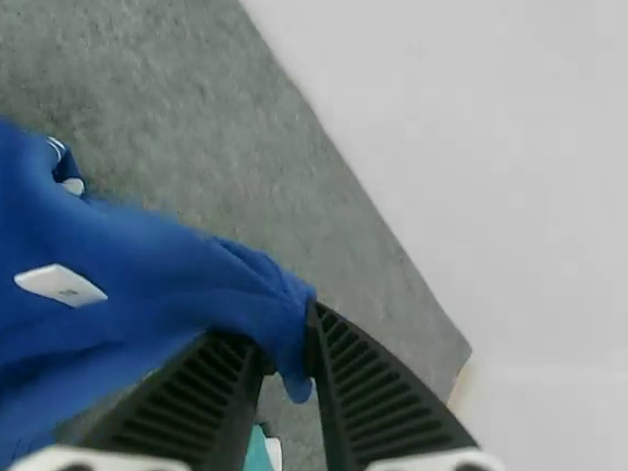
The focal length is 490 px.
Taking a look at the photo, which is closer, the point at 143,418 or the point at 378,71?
the point at 143,418

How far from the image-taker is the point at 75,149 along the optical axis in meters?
0.334

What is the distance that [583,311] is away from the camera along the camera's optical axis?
50.0 cm

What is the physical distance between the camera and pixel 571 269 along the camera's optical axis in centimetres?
47.4

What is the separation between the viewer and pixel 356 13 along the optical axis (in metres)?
0.427

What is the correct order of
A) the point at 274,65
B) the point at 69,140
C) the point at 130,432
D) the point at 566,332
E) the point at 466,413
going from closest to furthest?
the point at 130,432 → the point at 69,140 → the point at 274,65 → the point at 566,332 → the point at 466,413

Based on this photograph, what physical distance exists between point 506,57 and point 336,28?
0.152 meters

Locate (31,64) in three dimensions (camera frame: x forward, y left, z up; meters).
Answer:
(0.320, 0.182, 0.110)

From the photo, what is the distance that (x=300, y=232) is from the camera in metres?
0.466

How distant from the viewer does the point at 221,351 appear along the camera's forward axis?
110mm

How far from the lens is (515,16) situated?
366 millimetres

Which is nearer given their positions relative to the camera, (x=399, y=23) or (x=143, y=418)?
(x=143, y=418)

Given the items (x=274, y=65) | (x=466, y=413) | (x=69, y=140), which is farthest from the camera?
(x=466, y=413)

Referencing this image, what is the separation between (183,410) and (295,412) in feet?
1.213

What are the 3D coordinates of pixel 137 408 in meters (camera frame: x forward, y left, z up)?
(0.088, 0.031, -0.030)

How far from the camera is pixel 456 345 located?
2.067 ft

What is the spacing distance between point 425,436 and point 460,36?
38.0 centimetres

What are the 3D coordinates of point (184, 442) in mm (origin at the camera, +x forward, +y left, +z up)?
(84, 22, -35)

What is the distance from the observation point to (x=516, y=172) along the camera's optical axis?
0.442 meters

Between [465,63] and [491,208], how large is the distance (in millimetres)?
146

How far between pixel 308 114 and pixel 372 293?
7.85 inches

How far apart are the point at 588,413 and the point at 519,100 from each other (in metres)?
0.345
